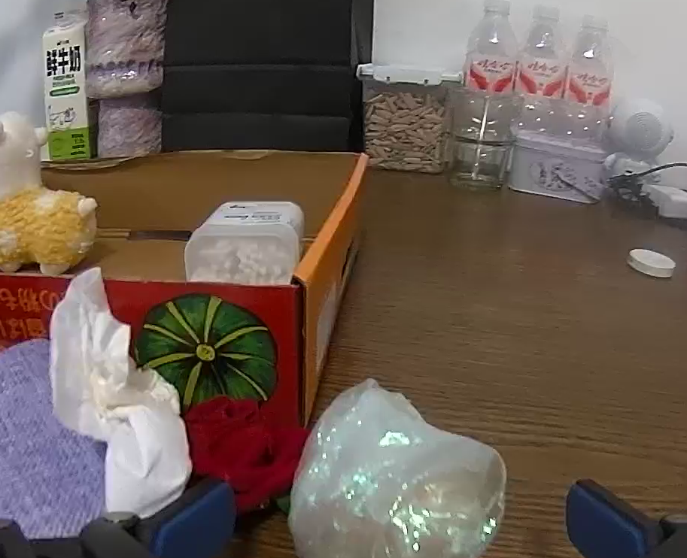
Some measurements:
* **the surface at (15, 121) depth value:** 35.7 cm
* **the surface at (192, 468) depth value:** 16.4 cm
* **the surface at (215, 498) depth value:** 11.9 cm
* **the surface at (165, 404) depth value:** 18.1 cm
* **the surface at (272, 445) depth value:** 18.0 cm
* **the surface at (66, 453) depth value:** 16.6 cm
